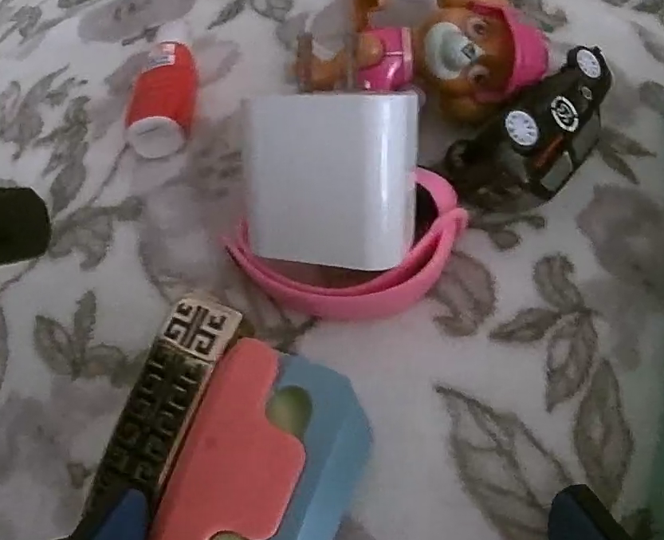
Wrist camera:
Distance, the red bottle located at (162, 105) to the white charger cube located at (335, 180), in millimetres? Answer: 88 mm
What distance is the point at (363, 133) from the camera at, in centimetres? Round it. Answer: 10 cm
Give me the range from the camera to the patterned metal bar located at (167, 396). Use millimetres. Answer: 116 mm
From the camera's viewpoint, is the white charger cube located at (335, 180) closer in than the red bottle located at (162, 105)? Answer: Yes
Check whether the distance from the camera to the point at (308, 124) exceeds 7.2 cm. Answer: Yes
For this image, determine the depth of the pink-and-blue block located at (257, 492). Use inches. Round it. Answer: 4 in
